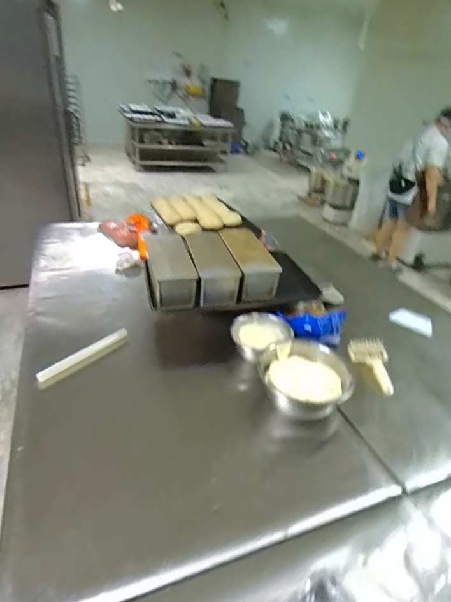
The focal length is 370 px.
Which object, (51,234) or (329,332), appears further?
(51,234)

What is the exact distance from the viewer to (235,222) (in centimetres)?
182.4

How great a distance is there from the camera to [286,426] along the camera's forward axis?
0.997 metres

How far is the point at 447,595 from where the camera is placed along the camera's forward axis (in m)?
0.605

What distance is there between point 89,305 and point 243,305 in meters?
0.570

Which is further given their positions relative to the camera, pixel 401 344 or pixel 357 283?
pixel 357 283

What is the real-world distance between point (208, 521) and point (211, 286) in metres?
0.674

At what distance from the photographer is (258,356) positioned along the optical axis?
106.4 centimetres

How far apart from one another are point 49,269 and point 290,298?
1009mm

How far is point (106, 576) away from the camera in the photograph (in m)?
0.640

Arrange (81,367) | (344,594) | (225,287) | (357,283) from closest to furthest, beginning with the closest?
(344,594), (81,367), (225,287), (357,283)

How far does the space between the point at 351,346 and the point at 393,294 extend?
27.53 inches

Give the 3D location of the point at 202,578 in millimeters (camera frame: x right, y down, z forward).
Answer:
(-40, 492, 649)

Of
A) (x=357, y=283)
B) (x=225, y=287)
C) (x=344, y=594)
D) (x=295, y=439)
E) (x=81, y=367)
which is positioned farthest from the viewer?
(x=357, y=283)

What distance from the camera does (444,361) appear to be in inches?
49.65

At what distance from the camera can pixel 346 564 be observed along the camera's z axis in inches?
28.32

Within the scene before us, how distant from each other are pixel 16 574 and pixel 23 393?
435mm

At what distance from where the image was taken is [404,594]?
2.214 feet

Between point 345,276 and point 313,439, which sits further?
point 345,276

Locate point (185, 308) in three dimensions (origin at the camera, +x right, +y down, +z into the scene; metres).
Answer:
(-0.132, 0.026, 1.210)

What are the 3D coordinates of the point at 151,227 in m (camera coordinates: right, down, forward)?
(-0.394, -0.390, 1.942)

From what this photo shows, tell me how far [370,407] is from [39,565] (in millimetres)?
855

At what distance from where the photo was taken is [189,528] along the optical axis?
720 mm
